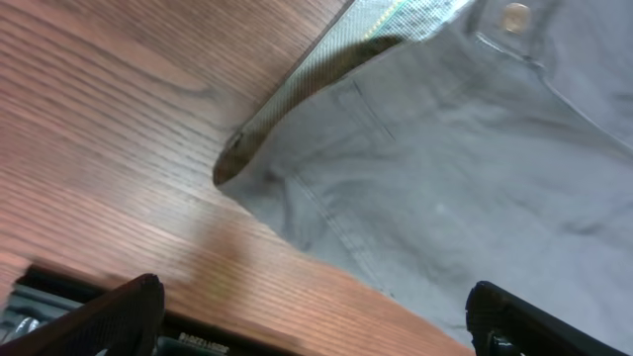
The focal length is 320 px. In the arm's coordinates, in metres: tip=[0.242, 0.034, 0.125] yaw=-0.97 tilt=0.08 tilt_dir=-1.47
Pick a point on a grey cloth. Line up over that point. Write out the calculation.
Grey cloth: at (440, 176)
Spot straight below the gripper: (302, 131)
Gap right in the picture ≈ 0.105 m
Gap up in the picture ≈ -0.039 m
Picture right, in the arm's axes = (cos(yaw), sin(yaw)) = (cos(-0.97), sin(-0.97)) = (0.565, -0.825)
Picture up, in the arm's axes = (-sin(yaw), cos(yaw)) = (0.825, 0.565)
Move = gap right × picture right + gap up × picture up = 0.105 × (0.565, -0.825) + (-0.039) × (0.825, 0.565) = (0.027, -0.109) m
New position = tip + move = (0.242, 0.034) + (0.027, -0.109) = (0.269, -0.075) m
Length of the move = √(0.027² + (-0.109)²) = 0.112 m
Lined up already (within 0.02 m)? 0.112 ≥ 0.02, so no
